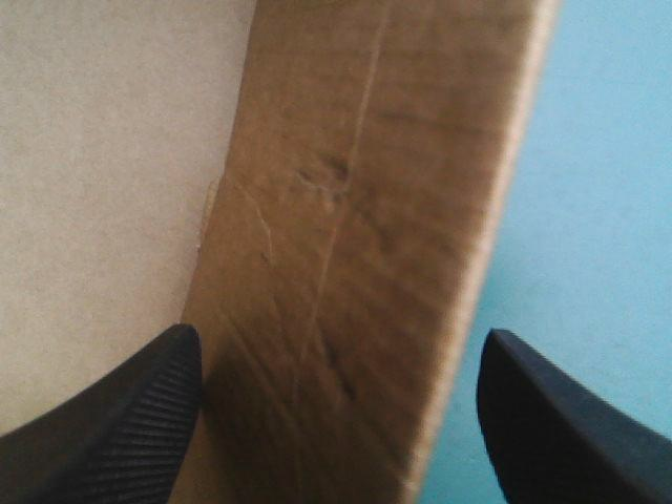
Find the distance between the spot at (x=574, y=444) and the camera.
7.9cm
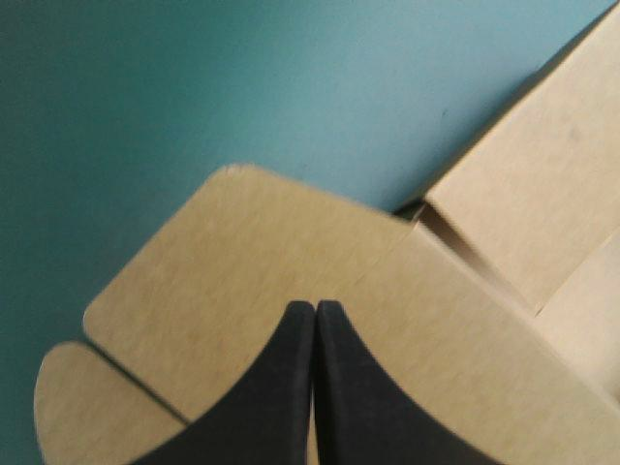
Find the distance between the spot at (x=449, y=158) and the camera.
36.5cm
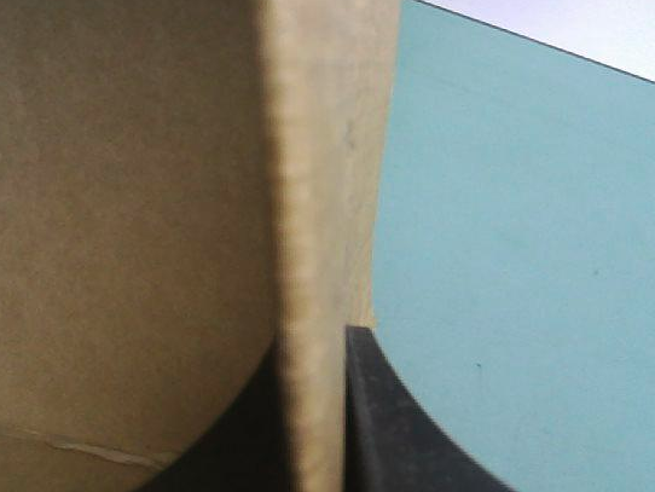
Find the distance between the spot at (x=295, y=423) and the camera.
8.6cm
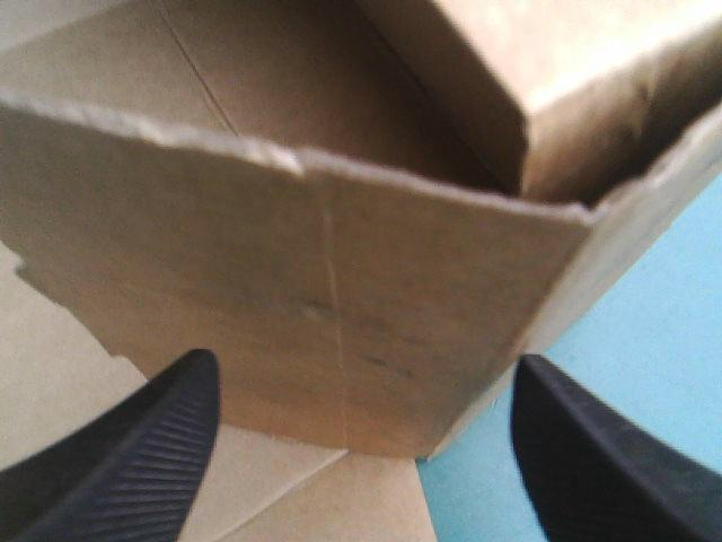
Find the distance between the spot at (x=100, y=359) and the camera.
24.1cm
